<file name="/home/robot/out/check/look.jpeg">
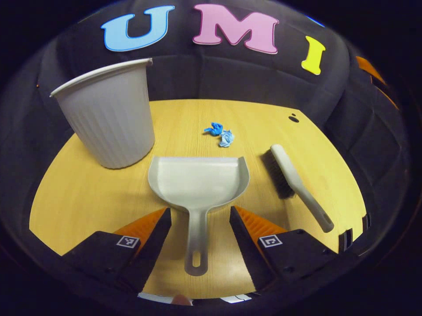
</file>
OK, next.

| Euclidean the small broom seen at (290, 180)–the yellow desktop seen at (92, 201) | 0.417 m |
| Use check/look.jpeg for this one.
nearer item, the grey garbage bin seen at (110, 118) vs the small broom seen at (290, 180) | the grey garbage bin |
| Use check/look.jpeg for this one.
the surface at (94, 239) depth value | 0.056 m |
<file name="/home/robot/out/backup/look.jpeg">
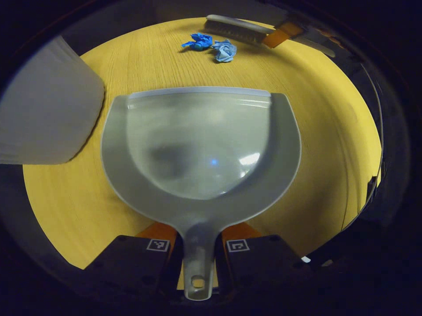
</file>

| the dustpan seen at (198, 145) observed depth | 0.146 m |
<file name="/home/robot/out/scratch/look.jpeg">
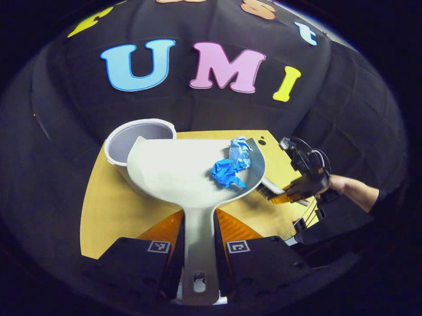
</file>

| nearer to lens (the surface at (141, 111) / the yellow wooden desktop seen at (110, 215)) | the yellow wooden desktop seen at (110, 215) |
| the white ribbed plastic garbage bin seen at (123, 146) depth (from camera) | 0.448 m |
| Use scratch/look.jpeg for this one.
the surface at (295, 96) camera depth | 0.753 m |
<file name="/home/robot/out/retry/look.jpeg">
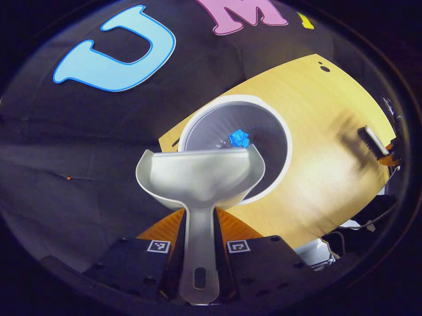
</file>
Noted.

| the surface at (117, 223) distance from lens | 0.480 m |
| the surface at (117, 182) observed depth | 0.534 m |
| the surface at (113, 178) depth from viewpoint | 0.522 m |
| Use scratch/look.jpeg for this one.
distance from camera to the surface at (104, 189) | 0.471 m |
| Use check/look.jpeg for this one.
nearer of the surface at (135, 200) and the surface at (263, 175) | the surface at (135, 200) |
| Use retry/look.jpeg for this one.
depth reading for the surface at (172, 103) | 0.506 m |
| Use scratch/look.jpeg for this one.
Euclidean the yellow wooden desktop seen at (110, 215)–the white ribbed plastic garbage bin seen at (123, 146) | 0.309 m |
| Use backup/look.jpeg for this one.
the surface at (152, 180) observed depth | 0.138 m |
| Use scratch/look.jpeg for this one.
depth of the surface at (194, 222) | 0.114 m |
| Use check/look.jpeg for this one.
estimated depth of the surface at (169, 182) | 0.267 m |
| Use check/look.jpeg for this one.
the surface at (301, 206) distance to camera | 0.254 m |
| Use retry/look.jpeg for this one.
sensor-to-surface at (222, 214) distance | 0.121 m |
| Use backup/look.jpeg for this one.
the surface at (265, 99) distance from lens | 0.152 m |
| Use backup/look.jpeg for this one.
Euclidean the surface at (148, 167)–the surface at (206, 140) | 0.070 m |
